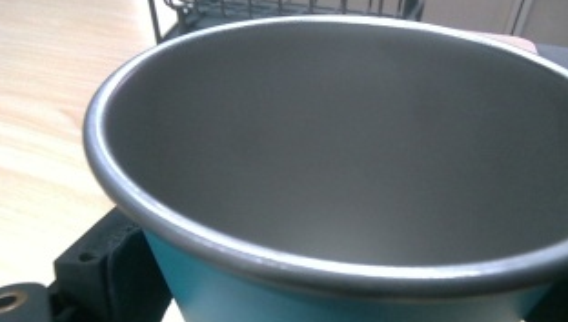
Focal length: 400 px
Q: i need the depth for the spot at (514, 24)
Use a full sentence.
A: The spot at (514, 24) lies at roughly 55.8 inches from the camera.
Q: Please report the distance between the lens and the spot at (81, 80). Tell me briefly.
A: The spot at (81, 80) sits 13.8 inches from the camera.
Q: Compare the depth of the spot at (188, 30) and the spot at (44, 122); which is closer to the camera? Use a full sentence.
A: Comparing the spot at (188, 30) with the spot at (44, 122), the nearer to the camera is the spot at (44, 122).
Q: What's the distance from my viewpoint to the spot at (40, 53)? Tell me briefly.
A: The spot at (40, 53) sits 15.9 inches from the camera.
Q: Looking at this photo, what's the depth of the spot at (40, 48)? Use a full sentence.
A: In this image, the depth of the spot at (40, 48) is roughly 16.4 inches.
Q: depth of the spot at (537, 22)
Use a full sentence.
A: From the viewpoint of this photo, the spot at (537, 22) is 55.1 inches away.
